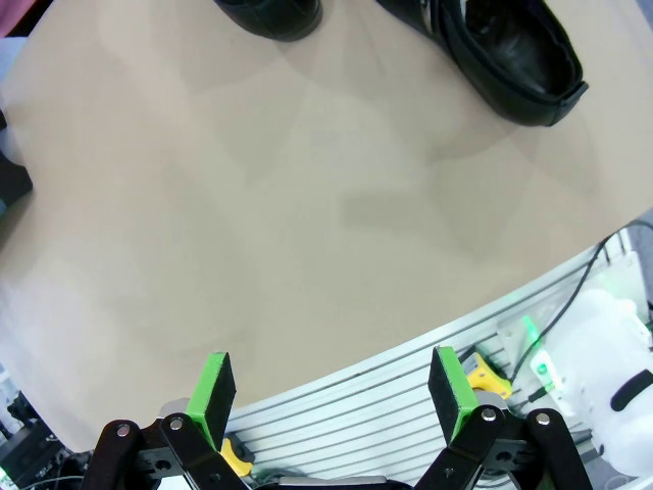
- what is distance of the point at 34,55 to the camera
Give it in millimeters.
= 334
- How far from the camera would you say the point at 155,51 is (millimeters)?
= 313
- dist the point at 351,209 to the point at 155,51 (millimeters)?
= 260
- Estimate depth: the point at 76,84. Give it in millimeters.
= 338
